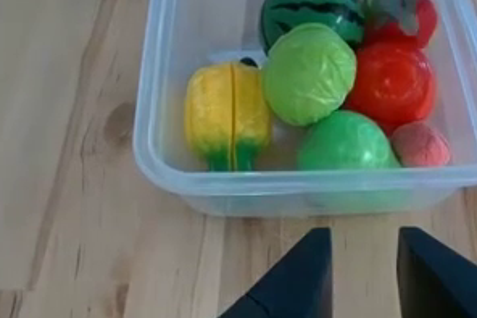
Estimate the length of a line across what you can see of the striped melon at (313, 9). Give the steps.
Actual size ~ 5.7 cm
Opposite edges: (262, 12), (360, 8)
Apparent size = sqrt((360 - 262)**2 + (12 - 8)**2) = 98 px
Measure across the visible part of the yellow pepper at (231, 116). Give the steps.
Actual size ~ 4.3 cm
Opposite edges: (186, 116), (269, 116)
Apparent size = 269 - 186 = 83 px
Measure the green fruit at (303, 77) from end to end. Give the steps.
Actual size ~ 4.8 cm
Opposite edges: (272, 109), (340, 41)
Apparent size = sqrt((340 - 272)**2 + (109 - 41)**2) = 96 px
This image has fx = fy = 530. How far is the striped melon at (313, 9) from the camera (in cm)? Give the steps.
Distance from the camera = focal length * actual size / apparent size = 530 * 5.7 / 98 = 30.8 cm
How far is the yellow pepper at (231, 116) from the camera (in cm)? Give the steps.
Distance from the camera = focal length * actual size / apparent size = 530 * 4.3 / 83 = 27.5 cm
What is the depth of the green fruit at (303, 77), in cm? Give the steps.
Distance from the camera = focal length * actual size / apparent size = 530 * 4.8 / 96 = 26.5 cm
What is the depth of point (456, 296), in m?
0.074
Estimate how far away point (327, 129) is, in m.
0.257
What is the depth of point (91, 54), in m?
0.336
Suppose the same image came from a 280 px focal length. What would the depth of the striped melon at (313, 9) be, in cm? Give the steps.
Distance from the camera = focal length * actual size / apparent size = 280 * 5.7 / 98 = 16.3 cm
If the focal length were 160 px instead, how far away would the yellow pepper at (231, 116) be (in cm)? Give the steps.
Distance from the camera = focal length * actual size / apparent size = 160 * 4.3 / 83 = 8.3 cm
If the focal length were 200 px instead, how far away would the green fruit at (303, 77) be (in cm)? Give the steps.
Distance from the camera = focal length * actual size / apparent size = 200 * 4.8 / 96 = 10.0 cm
